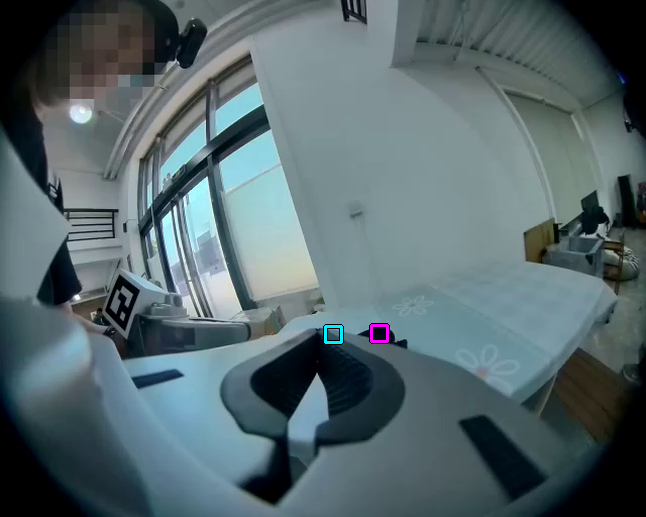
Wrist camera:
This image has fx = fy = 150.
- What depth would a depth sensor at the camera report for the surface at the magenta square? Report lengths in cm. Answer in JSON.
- {"answer_cm": 37.3}
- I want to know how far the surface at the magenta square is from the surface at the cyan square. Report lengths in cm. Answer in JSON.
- {"answer_cm": 35.2}
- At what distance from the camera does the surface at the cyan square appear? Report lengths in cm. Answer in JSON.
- {"answer_cm": 9.5}
